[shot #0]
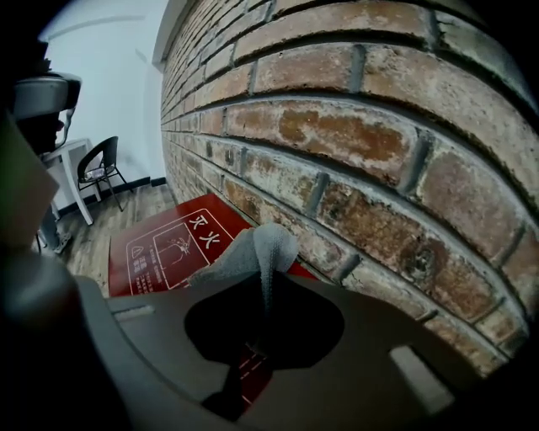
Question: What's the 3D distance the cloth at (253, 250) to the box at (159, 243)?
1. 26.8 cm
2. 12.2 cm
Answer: 2. 12.2 cm

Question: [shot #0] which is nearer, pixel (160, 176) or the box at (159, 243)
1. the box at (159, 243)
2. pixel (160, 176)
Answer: 1. the box at (159, 243)

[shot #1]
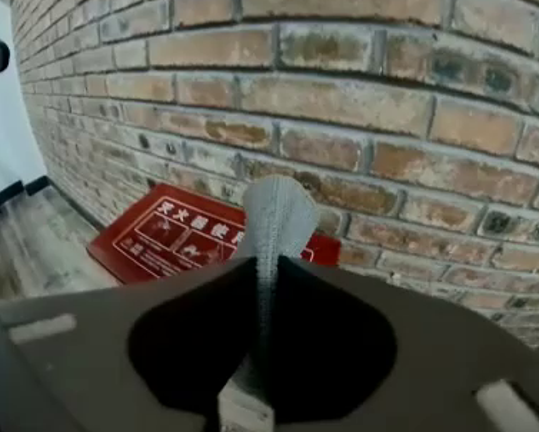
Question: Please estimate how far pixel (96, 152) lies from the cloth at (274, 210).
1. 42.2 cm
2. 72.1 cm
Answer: 2. 72.1 cm

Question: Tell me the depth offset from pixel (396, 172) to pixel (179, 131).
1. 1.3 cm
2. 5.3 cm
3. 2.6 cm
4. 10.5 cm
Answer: 4. 10.5 cm

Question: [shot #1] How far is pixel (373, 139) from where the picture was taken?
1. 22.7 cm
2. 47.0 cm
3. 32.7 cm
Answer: 1. 22.7 cm

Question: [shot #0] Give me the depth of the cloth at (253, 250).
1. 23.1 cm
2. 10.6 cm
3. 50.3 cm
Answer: 2. 10.6 cm

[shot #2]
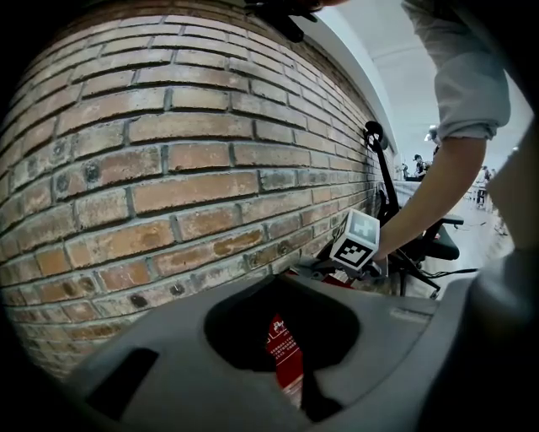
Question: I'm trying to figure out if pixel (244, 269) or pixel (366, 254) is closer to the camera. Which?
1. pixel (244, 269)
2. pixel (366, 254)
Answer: 2. pixel (366, 254)

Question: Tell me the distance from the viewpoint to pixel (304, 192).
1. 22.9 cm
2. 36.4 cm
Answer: 2. 36.4 cm

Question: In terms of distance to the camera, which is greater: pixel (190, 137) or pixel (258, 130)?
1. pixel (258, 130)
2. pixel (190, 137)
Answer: 1. pixel (258, 130)

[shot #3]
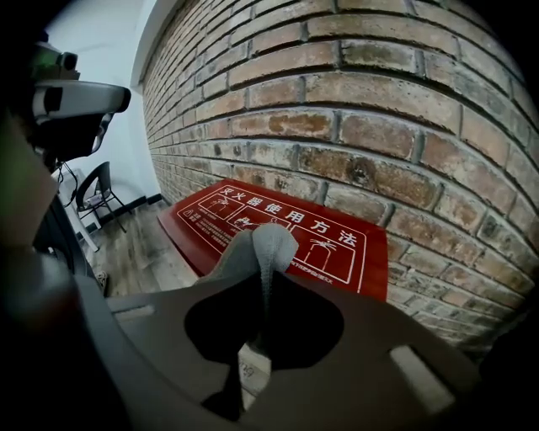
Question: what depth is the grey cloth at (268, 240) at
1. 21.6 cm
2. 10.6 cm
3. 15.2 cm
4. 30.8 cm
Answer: 2. 10.6 cm

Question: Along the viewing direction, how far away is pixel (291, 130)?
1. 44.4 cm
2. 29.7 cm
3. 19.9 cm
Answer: 3. 19.9 cm

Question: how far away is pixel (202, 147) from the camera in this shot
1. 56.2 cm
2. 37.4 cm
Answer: 2. 37.4 cm

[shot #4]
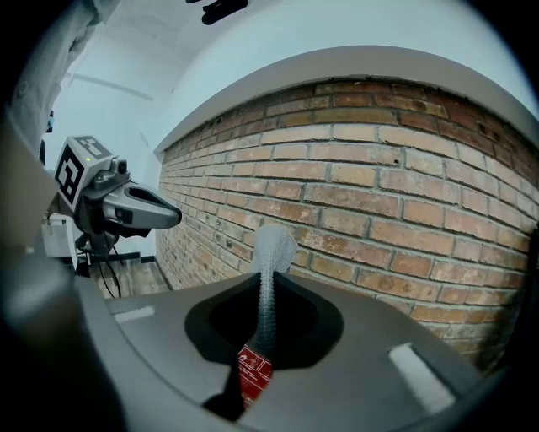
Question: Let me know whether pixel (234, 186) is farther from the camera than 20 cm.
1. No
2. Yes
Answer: 2. Yes

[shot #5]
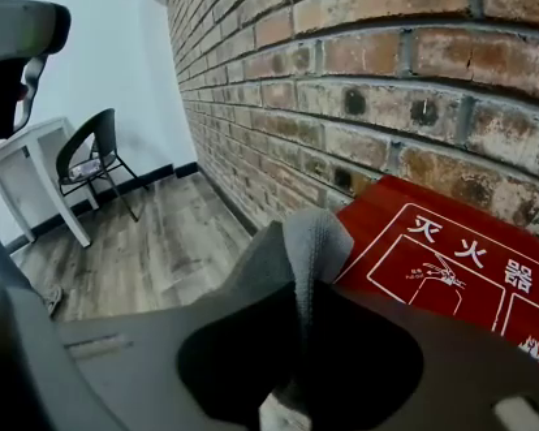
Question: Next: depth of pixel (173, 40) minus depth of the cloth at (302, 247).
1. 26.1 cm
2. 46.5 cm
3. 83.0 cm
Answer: 3. 83.0 cm

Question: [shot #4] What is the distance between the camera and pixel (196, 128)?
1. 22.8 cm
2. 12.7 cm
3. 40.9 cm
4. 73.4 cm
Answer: 4. 73.4 cm

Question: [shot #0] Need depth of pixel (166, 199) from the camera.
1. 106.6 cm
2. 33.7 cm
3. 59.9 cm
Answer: 1. 106.6 cm

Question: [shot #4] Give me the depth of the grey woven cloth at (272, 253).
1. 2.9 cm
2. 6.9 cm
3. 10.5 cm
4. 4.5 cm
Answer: 3. 10.5 cm

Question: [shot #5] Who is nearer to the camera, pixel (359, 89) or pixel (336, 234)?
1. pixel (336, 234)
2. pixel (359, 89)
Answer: 1. pixel (336, 234)

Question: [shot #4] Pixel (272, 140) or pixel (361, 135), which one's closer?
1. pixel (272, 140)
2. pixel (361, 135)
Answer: 2. pixel (361, 135)

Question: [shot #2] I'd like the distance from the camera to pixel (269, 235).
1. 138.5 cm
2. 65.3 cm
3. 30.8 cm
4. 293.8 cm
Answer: 3. 30.8 cm

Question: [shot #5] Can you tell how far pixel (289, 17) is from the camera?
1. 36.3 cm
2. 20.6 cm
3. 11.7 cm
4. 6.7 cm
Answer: 2. 20.6 cm

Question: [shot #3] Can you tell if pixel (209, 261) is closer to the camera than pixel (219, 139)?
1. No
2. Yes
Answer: 2. Yes

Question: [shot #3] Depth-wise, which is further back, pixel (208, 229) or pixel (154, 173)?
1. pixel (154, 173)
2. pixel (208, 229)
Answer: 1. pixel (154, 173)

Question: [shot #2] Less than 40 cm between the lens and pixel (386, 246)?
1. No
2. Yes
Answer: 2. Yes

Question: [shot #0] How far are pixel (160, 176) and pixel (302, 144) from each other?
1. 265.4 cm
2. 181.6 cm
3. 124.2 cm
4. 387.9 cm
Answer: 2. 181.6 cm

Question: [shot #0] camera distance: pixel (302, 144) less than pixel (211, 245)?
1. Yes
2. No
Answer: 1. Yes

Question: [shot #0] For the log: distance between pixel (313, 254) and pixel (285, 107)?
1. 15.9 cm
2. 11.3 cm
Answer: 1. 15.9 cm

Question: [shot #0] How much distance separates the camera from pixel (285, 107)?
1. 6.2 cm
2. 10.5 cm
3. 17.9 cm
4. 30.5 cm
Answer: 2. 10.5 cm

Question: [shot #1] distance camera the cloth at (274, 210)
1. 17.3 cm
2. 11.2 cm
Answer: 2. 11.2 cm

